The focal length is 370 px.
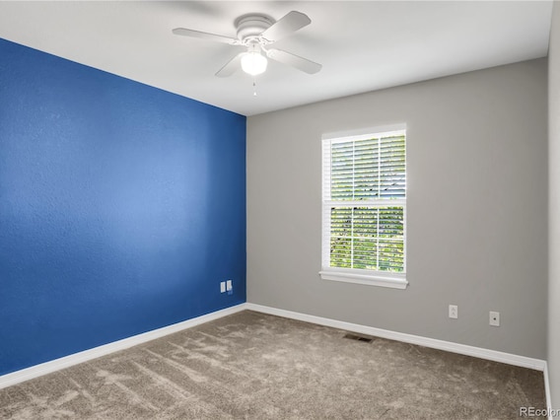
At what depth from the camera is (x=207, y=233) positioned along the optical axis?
14.3ft

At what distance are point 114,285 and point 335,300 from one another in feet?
7.54

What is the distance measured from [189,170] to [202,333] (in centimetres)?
177

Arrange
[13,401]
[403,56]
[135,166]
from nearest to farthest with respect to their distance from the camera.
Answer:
1. [13,401]
2. [403,56]
3. [135,166]

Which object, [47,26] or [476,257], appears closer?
[47,26]

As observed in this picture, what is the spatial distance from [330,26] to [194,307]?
3.15m

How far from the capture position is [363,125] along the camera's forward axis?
3.95 metres

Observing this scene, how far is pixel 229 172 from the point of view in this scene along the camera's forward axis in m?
4.66

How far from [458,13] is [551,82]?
2.48 ft

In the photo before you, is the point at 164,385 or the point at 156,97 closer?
the point at 164,385

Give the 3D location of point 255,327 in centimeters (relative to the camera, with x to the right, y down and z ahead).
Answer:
(-27, 129, 406)

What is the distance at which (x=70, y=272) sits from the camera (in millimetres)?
3058

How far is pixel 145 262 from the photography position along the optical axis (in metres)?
3.67

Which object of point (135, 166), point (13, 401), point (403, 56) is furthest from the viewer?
point (135, 166)

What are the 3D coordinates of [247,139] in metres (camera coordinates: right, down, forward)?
(-0.43, -0.93, 4.89)

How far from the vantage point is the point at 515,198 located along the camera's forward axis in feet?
10.4

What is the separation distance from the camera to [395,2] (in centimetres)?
225

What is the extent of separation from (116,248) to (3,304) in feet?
3.17

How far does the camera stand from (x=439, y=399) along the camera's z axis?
2550 mm

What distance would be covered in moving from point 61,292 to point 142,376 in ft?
3.16

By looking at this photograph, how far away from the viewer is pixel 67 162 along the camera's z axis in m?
3.03

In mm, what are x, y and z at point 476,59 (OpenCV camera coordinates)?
(1607, -1231, 3099)
